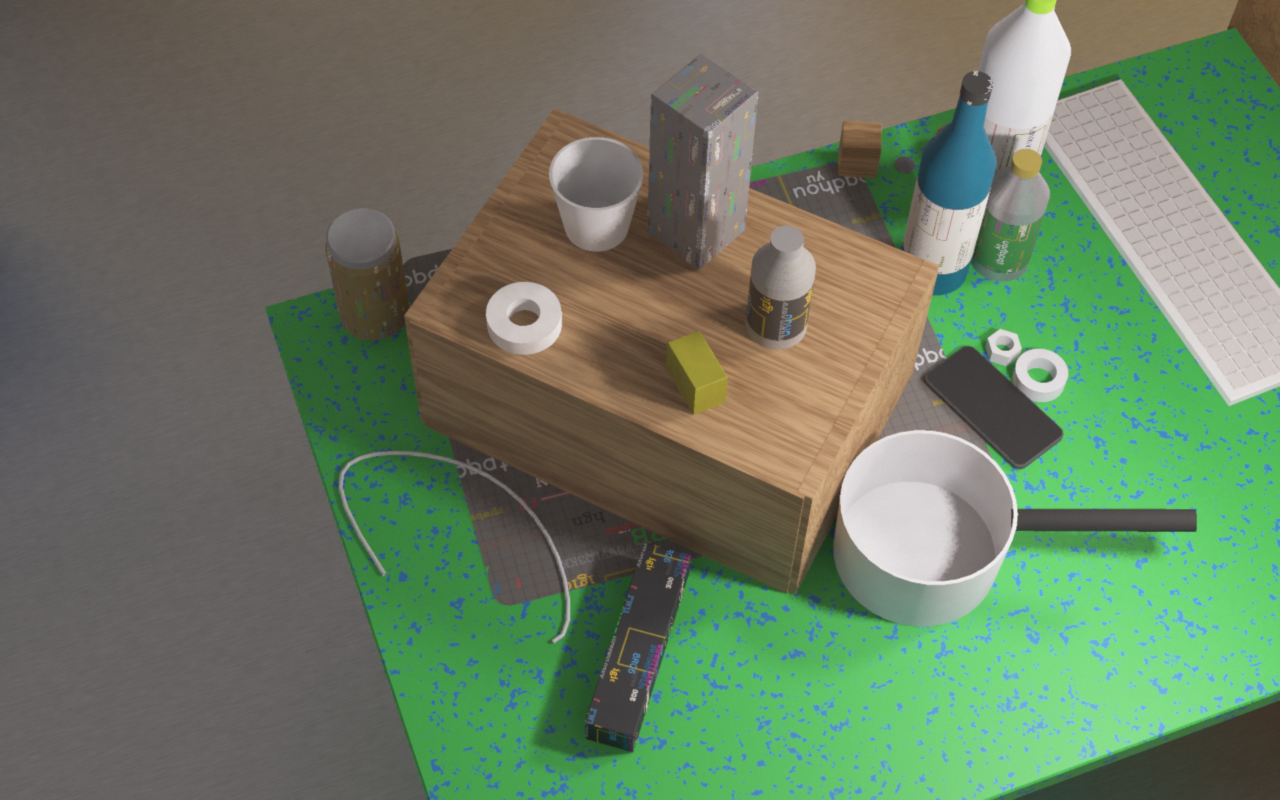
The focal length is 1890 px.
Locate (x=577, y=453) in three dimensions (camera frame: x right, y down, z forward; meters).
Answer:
(-0.061, 0.052, 1.850)

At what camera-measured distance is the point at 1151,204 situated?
6.956 feet

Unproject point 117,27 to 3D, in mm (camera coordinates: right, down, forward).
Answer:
(-886, -632, 3199)

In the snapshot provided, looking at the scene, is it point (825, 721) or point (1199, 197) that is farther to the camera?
point (1199, 197)

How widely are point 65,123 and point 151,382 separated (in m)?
0.545

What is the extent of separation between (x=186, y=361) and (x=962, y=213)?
1.356 meters

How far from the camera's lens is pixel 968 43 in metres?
3.206

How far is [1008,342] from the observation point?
2.026 meters

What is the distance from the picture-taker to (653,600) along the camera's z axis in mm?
1818

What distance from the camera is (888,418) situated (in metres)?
1.979

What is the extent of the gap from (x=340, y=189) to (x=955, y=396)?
53.29 inches

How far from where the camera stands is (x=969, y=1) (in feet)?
10.691

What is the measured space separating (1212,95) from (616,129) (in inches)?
44.25

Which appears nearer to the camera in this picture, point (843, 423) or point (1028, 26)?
point (843, 423)

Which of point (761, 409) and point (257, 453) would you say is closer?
point (761, 409)

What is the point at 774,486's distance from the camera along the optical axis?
1.715 m

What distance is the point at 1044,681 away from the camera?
5.977 ft
